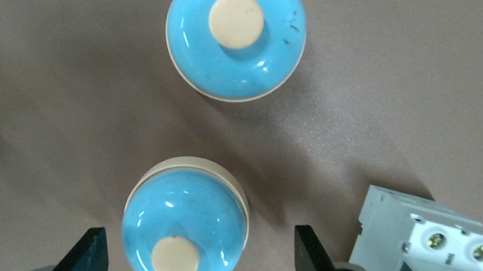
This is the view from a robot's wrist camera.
How far is it from the fingertips to the white circuit breaker? Report lengths in mm. -> about 96 mm
